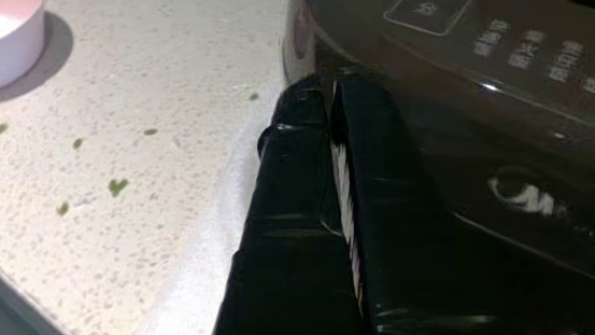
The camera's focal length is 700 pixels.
**Question:** Camera-to-pixel <495, 107> range (centimetres)? Reply in plain English.
**Answer:** 17.8 cm.

**Question:** From where this photo was taken, how far away is pixel <473, 125> (centimetres)? Reply in plain English.
**Answer:** Maybe 18.2 cm.

**Question:** Give me the depth of pixel <551, 94>. Use centimetres. Reply in plain English.
**Answer:** About 17.7 cm from the camera.

**Question:** Compute the depth of pixel <241, 189> in camera coordinates. Use centimetres. Reply in plain English.
**Answer:** Maybe 39.5 cm.

**Question:** From the camera, how far is pixel <48, 98> (centimetres)? Reply in plain English.
**Answer:** Roughly 46.5 cm.

